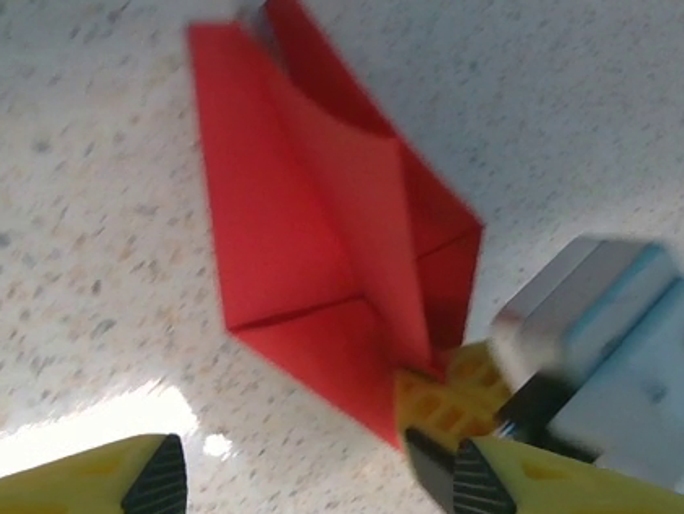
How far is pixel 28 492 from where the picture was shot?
0.071m

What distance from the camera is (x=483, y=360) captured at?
229 mm

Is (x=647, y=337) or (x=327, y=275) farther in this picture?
(x=327, y=275)

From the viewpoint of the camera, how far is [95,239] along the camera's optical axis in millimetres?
176

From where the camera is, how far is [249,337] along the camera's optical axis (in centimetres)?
21.3

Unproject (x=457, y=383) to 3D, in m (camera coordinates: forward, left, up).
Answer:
(0.225, -0.040, -0.044)

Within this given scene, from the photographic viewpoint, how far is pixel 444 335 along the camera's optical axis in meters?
0.235

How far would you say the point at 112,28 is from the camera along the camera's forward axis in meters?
0.168

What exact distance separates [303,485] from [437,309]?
0.084 meters

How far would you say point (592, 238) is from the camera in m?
0.161

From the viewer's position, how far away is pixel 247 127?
19.8 cm

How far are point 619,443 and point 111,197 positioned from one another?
140mm

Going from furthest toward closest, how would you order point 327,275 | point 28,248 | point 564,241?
1. point 564,241
2. point 327,275
3. point 28,248

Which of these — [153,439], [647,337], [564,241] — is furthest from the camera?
[564,241]

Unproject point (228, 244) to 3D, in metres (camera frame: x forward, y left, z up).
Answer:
(0.202, 0.037, 0.004)

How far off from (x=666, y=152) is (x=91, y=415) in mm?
343

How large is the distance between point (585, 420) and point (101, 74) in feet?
0.480

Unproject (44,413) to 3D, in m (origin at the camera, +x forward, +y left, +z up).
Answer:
(0.175, 0.084, -0.044)

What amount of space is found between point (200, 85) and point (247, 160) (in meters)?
0.028

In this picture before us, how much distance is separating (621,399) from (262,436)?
13.1 centimetres

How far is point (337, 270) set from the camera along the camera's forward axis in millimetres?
232

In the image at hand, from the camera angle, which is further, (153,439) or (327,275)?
(327,275)

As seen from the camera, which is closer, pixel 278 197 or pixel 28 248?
pixel 28 248
